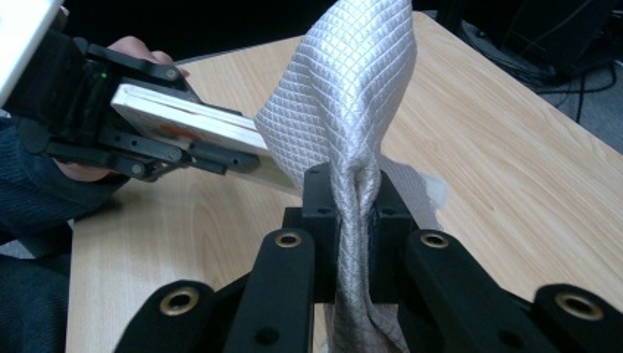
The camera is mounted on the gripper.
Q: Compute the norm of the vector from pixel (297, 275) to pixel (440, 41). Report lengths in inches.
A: roughly 22.7 in
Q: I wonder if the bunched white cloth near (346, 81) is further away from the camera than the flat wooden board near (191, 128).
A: no
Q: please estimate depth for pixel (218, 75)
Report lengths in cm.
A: 48.9 cm or so.
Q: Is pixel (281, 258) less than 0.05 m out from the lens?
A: no
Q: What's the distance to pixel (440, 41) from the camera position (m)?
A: Approximately 0.535 m.
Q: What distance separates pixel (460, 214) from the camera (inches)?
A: Depth: 12.9 in.
